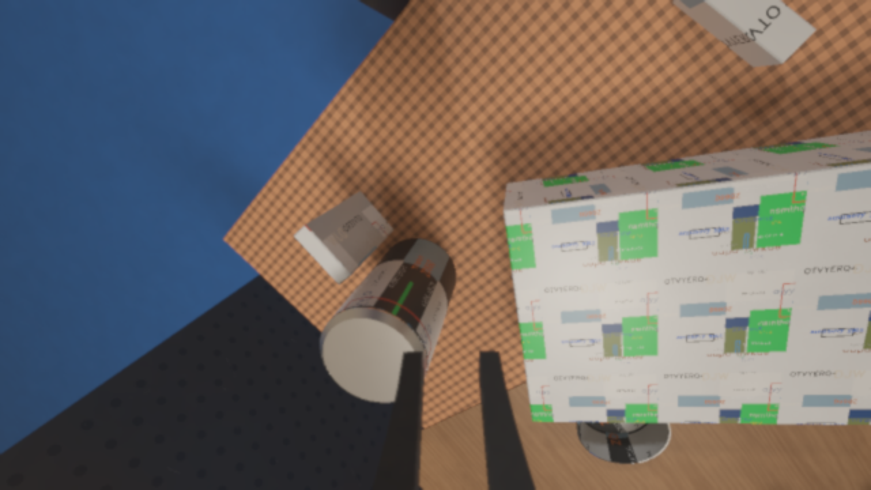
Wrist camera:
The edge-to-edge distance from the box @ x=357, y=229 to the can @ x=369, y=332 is 10 millimeters.
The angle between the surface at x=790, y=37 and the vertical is 90°.
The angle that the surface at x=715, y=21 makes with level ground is 90°.
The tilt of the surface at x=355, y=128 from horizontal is 0°.
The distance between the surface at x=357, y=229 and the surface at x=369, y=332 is 90 millimeters.
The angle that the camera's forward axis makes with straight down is 24°.
